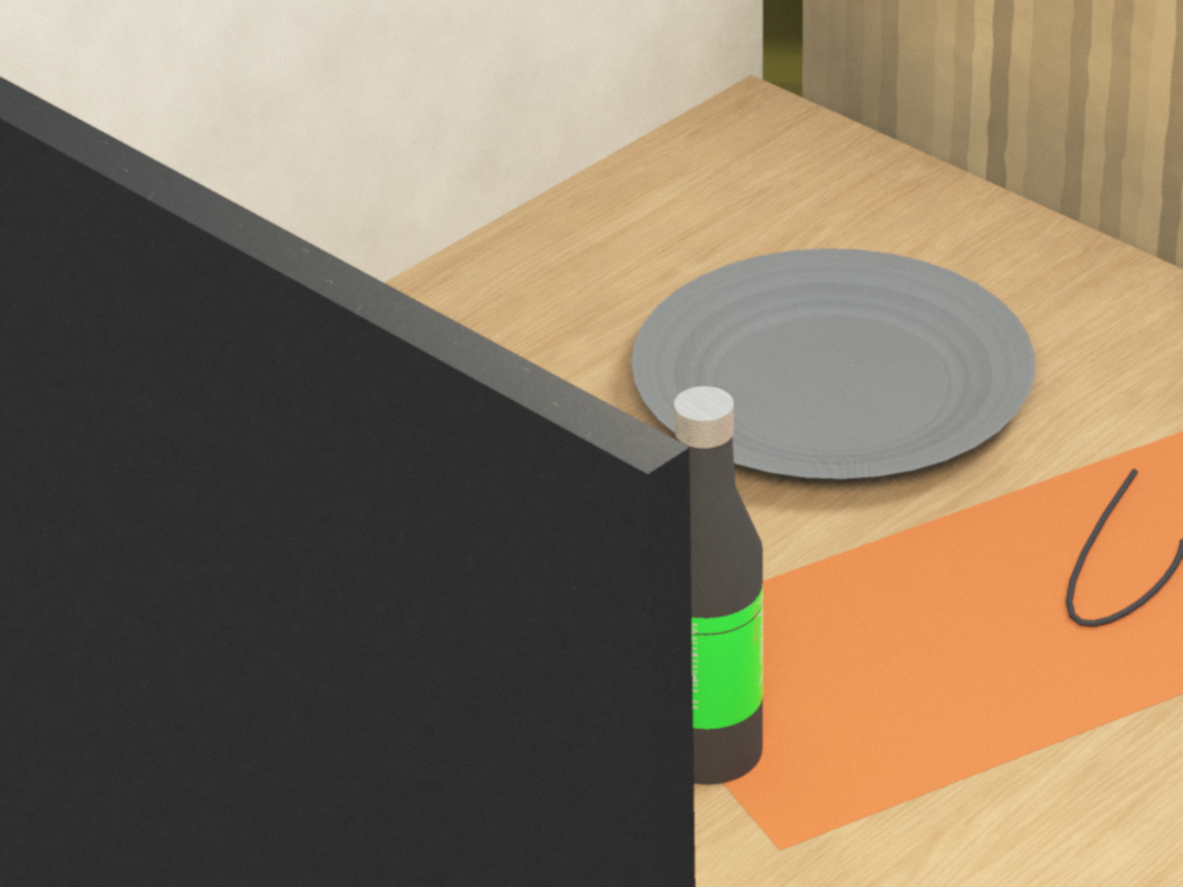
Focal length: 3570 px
Question: Check whether the distance from the camera to the plate at x=840, y=360 exceeds 1 meter. Answer yes or no.
Answer: yes

Question: what's the real distance the bottle at x=722, y=595 to the plate at x=840, y=360
Measure in metres.
Answer: 0.42 meters

Question: is the bottle at x=722, y=595 nearer to camera compared to the spot at x=751, y=443
Answer yes or no.
Answer: yes

Question: Give the depth of the spot at x=875, y=369 relative to the camera. Measure in metres.
Answer: 2.23 meters

Question: Next, the distance between the spot at x=875, y=369 and the spot at x=704, y=744. Measure in metres.
Answer: 0.40 meters

Question: how far away is the spot at x=927, y=401 from the camera in this shot
Measure in metres.
Answer: 2.20 meters

Question: Say how far the spot at x=416, y=148 is from the spot at x=794, y=237. Measure in metres.
Answer: 0.26 meters

